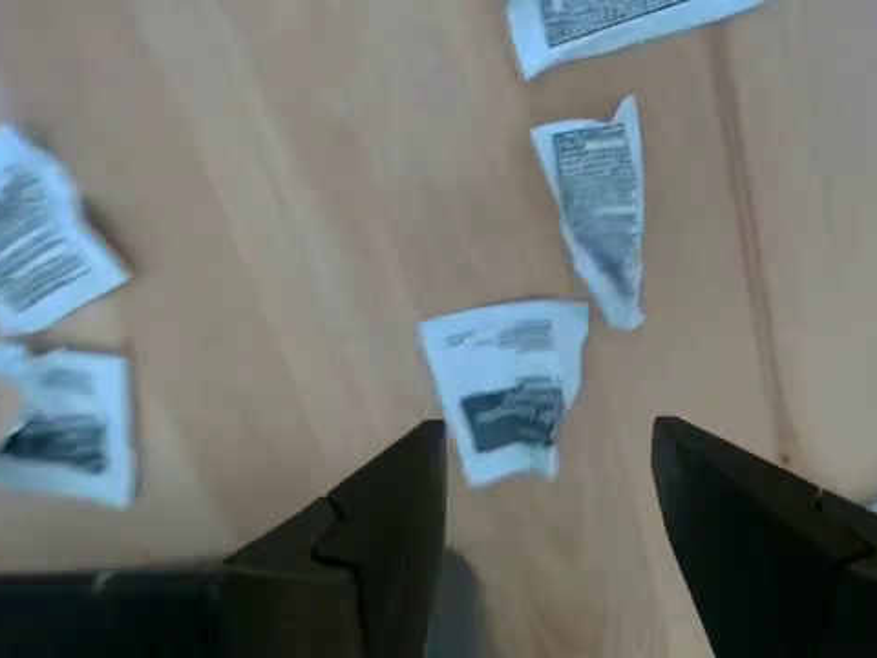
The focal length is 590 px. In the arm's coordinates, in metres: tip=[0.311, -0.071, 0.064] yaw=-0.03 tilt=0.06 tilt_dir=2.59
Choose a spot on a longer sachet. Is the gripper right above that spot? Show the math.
Longer sachet: at (596, 209)
Going straight down, the gripper lands at: (538, 327)
Offset right in the image ≈ 0.015 m
Offset up in the image ≈ 0.034 m
Image right, in the arm's axes = (cos(yaw), sin(yaw)) = (cos(-0.03), sin(-0.03)) = (1.000, -0.030)
Image up, in the arm's axes = (-sin(yaw), cos(yaw)) = (0.030, 1.000)
Move = offset right × image right + offset up × image up = 0.015 × (1.000, -0.030) + 0.034 × (0.030, 1.000) = (0.016, 0.034) m
Goal = tip + move = (0.311, -0.071) + (0.016, 0.034) = (0.327, -0.037) m
Distance to move = √(0.016² + 0.034²) = 0.038 m
Lined up (within 0.02 m)? 0.038 ≥ 0.02, so no
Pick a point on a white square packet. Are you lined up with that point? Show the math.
White square packet: at (505, 382)
Going straight down, the gripper lands at: (538, 327)
Offset right in the image ≈ -0.010 m
Offset up in the image ≈ -0.018 m
Image right, in the arm's axes = (cos(yaw), sin(yaw)) = (cos(-0.03), sin(-0.03)) = (1.000, -0.030)
Image up, in the arm's axes = (-sin(yaw), cos(yaw)) = (0.030, 1.000)
Move = offset right × image right + offset up × image up = -0.010 × (1.000, -0.030) + (-0.018) × (0.030, 1.000) = (-0.011, -0.018) m
Goal = tip + move = (0.311, -0.071) + (-0.011, -0.018) = (0.300, -0.089) m
Distance to move = √((-0.011)² + (-0.018)²) = 0.021 m
Lined up (within 0.02 m)? 0.021 ≥ 0.02, so no
